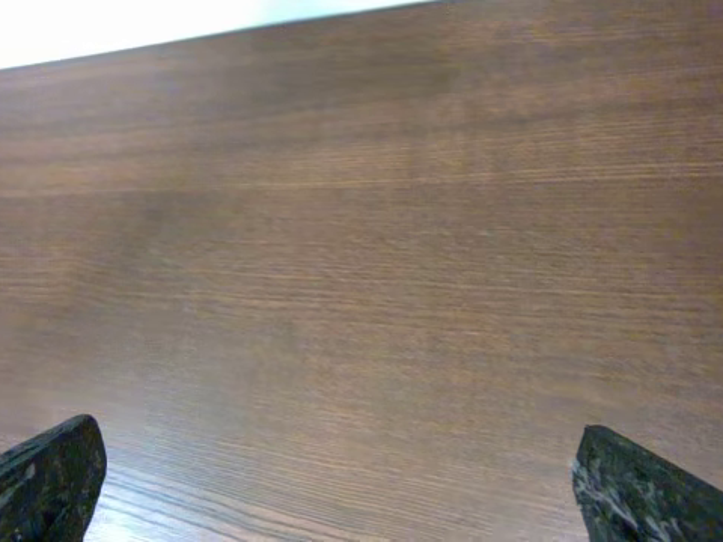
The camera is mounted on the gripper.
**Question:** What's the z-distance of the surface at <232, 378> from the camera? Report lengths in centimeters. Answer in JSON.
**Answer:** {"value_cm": 38.0}

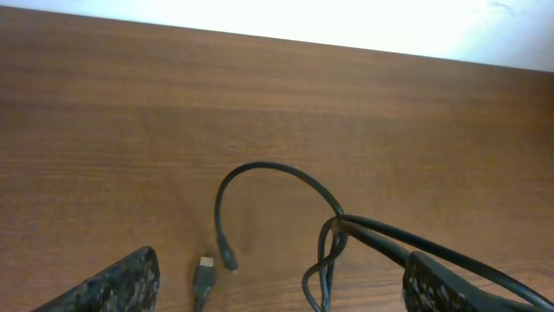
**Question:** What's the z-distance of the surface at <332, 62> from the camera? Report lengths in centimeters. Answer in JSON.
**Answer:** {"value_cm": 55.8}

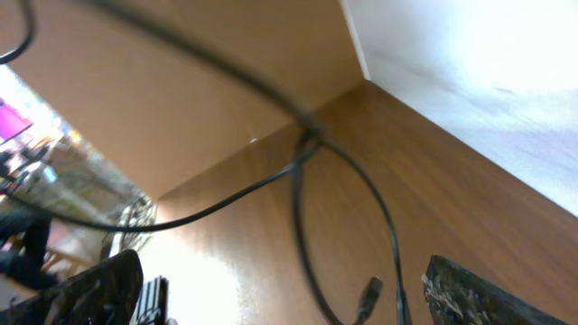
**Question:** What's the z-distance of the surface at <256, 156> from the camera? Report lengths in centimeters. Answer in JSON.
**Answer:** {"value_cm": 90.6}

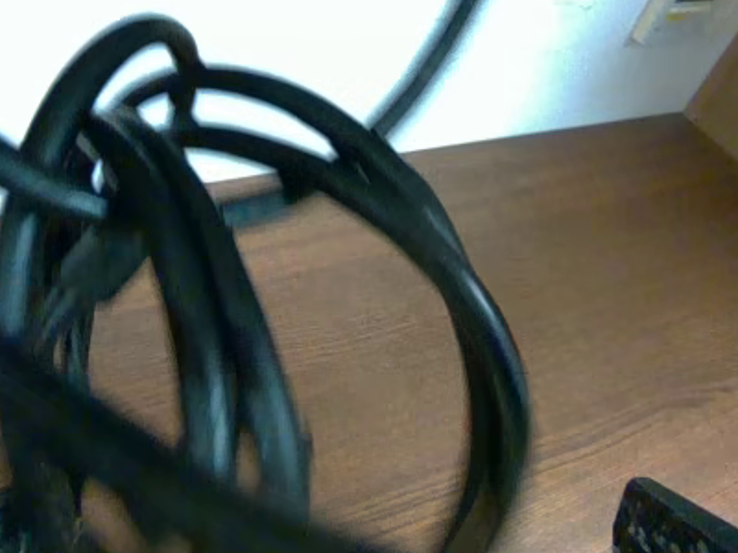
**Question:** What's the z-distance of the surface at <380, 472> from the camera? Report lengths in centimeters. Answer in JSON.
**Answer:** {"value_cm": 48.0}

